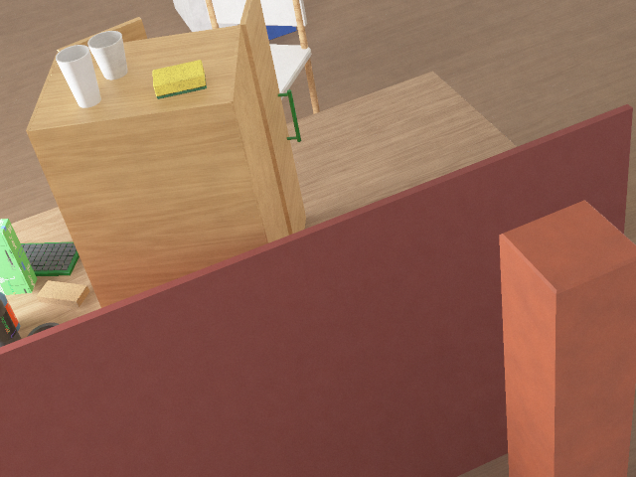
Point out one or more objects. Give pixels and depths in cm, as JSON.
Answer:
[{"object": "cup", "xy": [109, 54], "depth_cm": 188.0}, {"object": "box", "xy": [63, 293], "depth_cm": 250.3}]

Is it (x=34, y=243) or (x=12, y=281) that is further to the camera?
(x=34, y=243)

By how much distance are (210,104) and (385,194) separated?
95.2cm

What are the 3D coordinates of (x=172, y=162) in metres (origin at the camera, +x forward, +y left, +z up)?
(1.874, 0.289, 0.151)

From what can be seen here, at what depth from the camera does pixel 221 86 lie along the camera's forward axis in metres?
1.84

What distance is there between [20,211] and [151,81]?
2325 mm

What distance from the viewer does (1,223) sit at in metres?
2.45

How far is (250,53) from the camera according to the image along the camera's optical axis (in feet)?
6.78

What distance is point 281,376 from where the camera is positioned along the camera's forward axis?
2171mm

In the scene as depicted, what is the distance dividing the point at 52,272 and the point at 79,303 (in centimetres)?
16.6

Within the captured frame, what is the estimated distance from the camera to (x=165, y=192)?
192.2cm

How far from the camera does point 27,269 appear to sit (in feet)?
8.35

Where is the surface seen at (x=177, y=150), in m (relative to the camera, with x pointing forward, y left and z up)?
(1.856, 0.276, 0.173)

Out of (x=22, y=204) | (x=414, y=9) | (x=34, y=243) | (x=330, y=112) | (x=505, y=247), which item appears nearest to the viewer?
(x=505, y=247)

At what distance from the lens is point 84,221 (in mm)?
1968

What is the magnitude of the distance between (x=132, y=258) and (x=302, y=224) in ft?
2.09

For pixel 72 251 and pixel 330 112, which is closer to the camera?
pixel 72 251

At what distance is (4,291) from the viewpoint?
256.2cm
